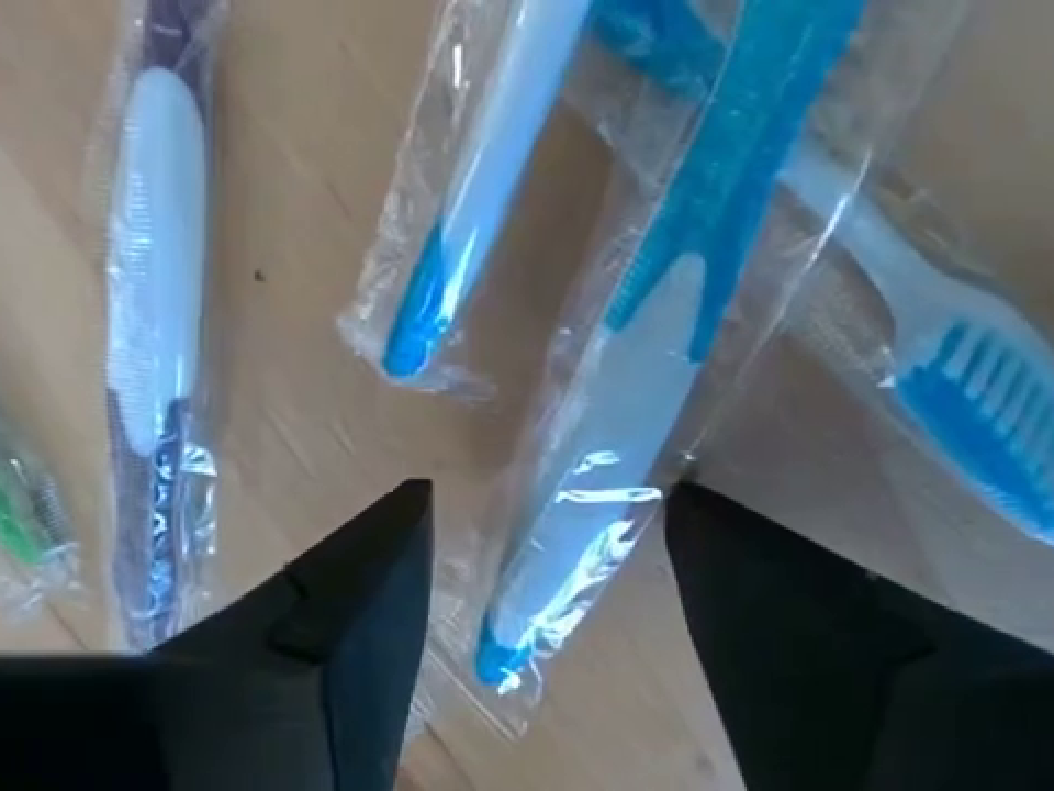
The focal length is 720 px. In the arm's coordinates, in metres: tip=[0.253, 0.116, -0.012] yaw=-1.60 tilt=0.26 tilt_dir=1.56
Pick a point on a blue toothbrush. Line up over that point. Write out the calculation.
Blue toothbrush: at (642, 418)
Where the gripper would land: (563, 513)
Error right in the picture ≈ 0.010 m
Error up in the picture ≈ 0.020 m
Picture right, in the arm's axes = (cos(yaw), sin(yaw)) = (cos(-1.60), sin(-1.60)) = (-0.029, -1.000)
Picture up, in the arm's axes = (-sin(yaw), cos(yaw)) = (1.000, -0.029)
Move = error right × picture right + error up × picture up = 0.010 × (-0.029, -1.000) + 0.020 × (1.000, -0.029) = (0.020, -0.011) m
Goal = tip + move = (0.253, 0.116) + (0.020, -0.011) = (0.273, 0.105) m
Distance to move = √(0.020² + (-0.011)²) = 0.023 m
Lined up before the move (within 0.02 m)? 0.023 ≥ 0.02, so no
